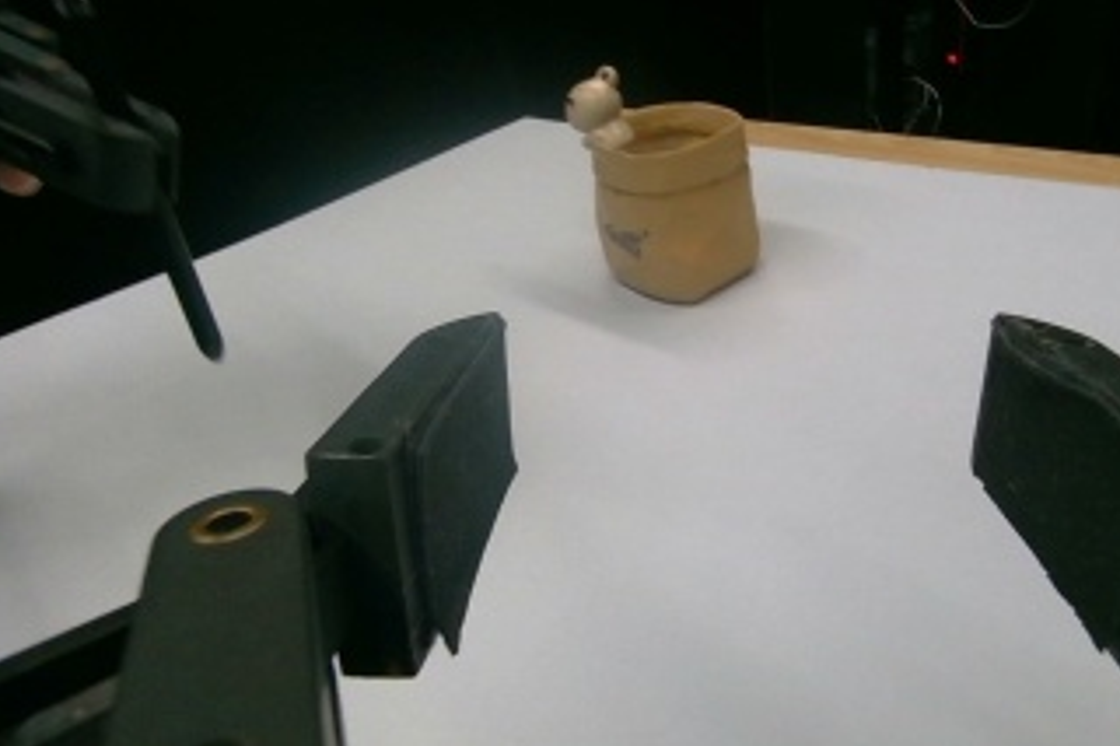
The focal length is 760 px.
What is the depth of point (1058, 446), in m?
0.08
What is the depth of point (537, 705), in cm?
20.2
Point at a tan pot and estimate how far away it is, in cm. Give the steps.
Position in the image: (677, 208)
Endpoints: (596, 214), (752, 193)
Span in the image = √((752 - 596)² + (214 - 193)²) = 157 px
Actual span ≈ 7.6 cm
Distance = focal length · actual span / span in the image = 760 · 7.6 / 157 = 36.8 cm
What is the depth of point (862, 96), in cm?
168.3
